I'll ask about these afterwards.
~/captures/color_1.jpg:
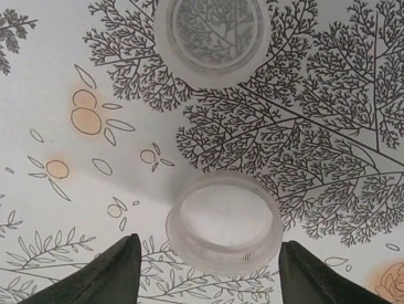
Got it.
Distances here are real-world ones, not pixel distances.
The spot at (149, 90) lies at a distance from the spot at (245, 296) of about 9.6 centimeters.
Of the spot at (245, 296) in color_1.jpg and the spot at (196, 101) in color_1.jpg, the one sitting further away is the spot at (245, 296) in color_1.jpg.
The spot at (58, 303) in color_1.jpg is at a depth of 8.6 centimeters.
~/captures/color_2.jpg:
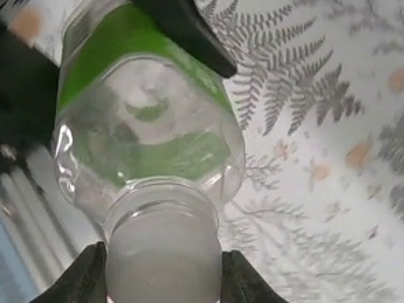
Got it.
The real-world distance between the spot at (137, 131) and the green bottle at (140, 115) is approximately 0.5 centimeters.
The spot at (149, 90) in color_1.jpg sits 14.7 centimeters from the camera.
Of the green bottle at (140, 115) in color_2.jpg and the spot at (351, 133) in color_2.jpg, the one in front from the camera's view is the green bottle at (140, 115) in color_2.jpg.
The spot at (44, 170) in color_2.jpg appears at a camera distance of 46.5 centimeters.
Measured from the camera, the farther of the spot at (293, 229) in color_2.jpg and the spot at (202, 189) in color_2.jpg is the spot at (293, 229) in color_2.jpg.
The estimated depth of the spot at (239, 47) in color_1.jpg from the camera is 13.7 centimeters.
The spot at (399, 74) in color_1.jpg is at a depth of 13.5 centimeters.
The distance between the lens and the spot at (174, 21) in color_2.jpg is 18.7 centimeters.
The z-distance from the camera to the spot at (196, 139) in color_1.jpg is 15.2 centimeters.
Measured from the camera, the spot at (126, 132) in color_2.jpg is 16.8 centimeters away.
